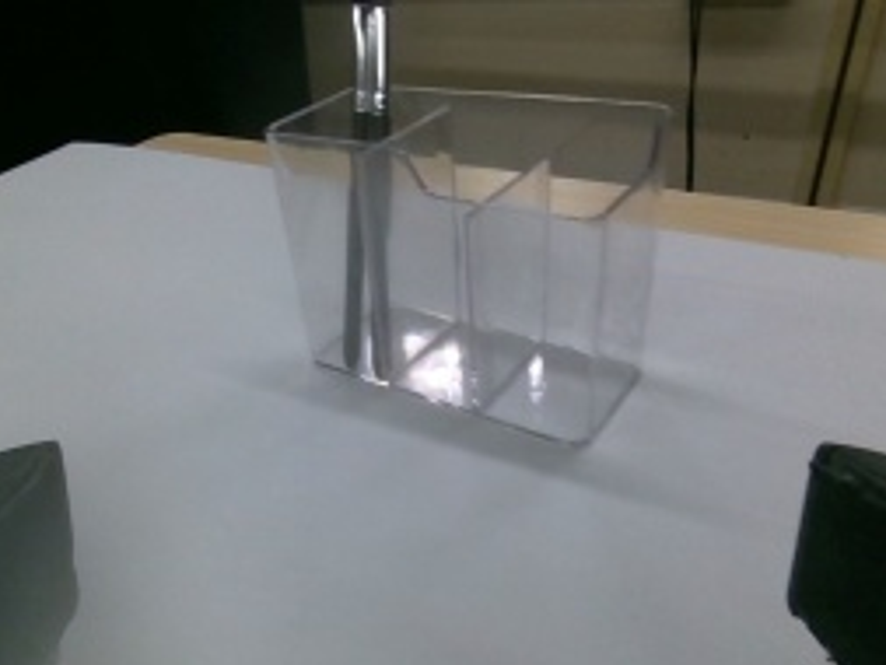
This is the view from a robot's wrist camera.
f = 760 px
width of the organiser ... 13.1 cm
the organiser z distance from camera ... 23.9 cm
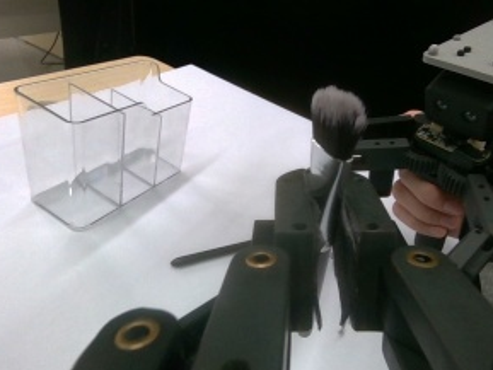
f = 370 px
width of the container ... 13.2 cm
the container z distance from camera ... 25.8 cm
